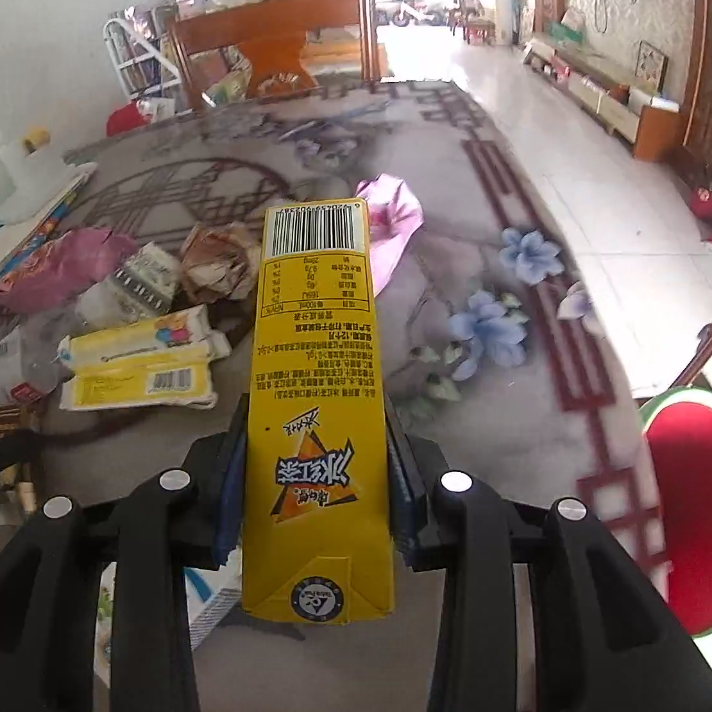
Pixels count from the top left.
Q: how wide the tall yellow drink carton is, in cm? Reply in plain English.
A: Something like 3.6 centimeters.
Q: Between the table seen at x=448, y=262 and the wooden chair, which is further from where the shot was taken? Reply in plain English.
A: The wooden chair is farther.
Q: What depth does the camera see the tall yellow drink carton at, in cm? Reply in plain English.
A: Close to 10.1 centimeters.
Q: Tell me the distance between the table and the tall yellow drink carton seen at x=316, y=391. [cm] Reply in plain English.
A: ~22.9 centimeters
